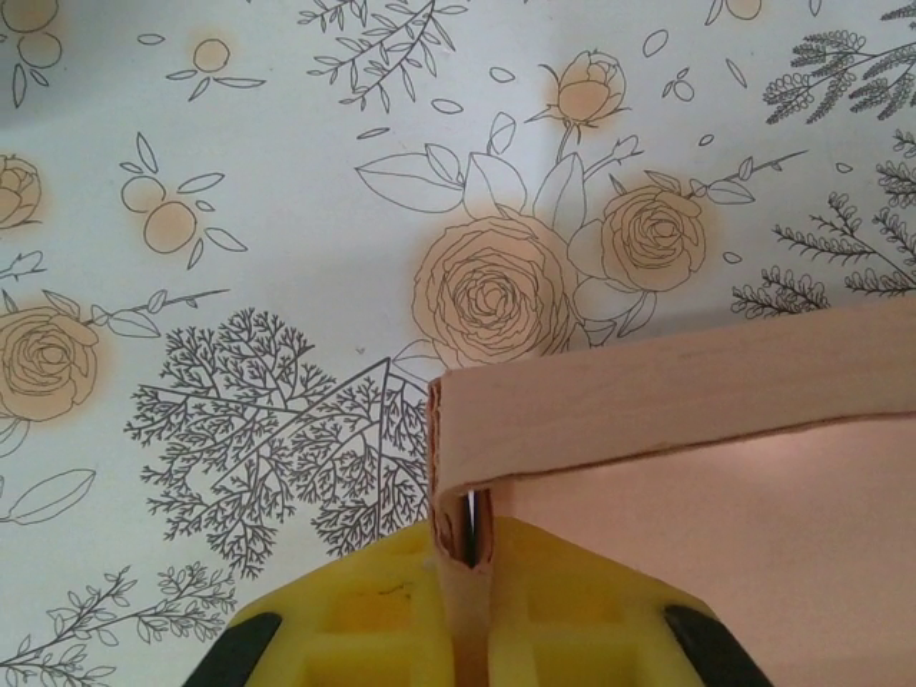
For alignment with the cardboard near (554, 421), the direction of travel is right.
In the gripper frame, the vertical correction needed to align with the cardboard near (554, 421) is 28mm up.
